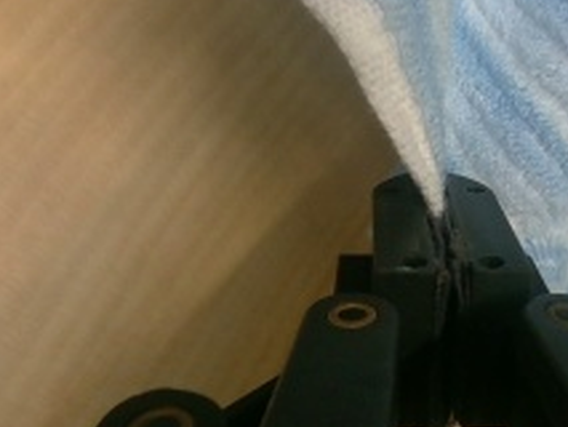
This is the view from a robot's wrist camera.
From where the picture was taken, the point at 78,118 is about 5.1in away.
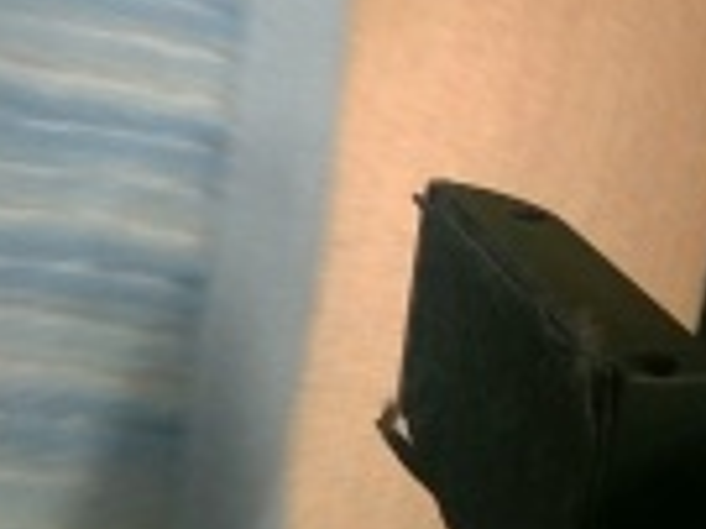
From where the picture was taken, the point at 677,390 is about 3.1in away.
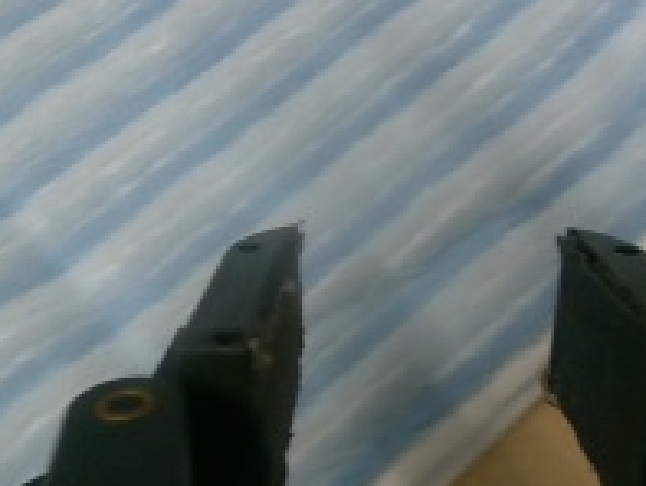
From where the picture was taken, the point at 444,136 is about 6.4in away.
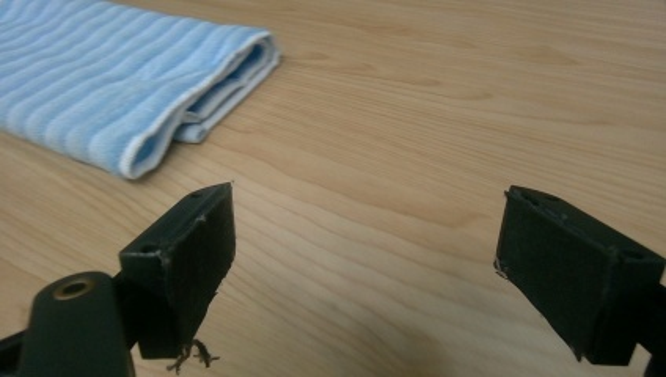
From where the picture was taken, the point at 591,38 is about 10.2in away.
